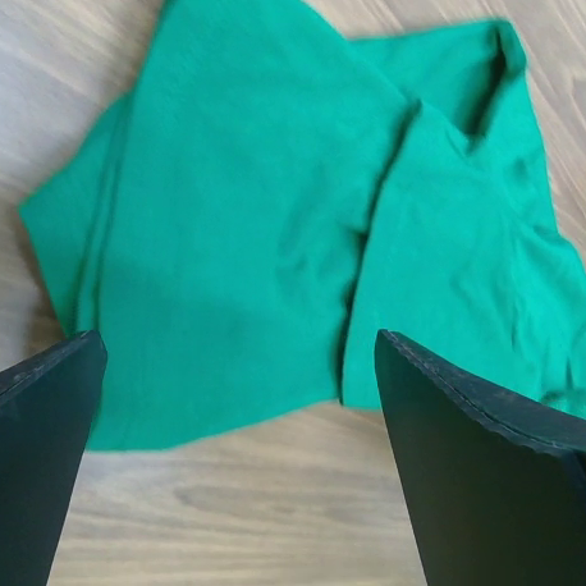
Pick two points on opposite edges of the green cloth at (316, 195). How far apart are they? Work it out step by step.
Real size ≈ 19.1 cm
Edge pixels: (302, 3), (332, 398)
Apparent size = √((332 - 302)² + (398 - 3)²) = 396 px
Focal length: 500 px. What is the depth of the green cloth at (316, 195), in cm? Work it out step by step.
Distance from the camera = focal length × real size / apparent size = 500 × 19.1 / 396 = 24.1 cm
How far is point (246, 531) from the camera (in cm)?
28.1
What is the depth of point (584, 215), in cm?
42.8
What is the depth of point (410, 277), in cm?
28.9
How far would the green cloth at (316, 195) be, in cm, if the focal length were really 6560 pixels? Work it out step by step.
Distance from the camera = focal length × real size / apparent size = 6560 × 19.1 / 396 = 316.4 cm
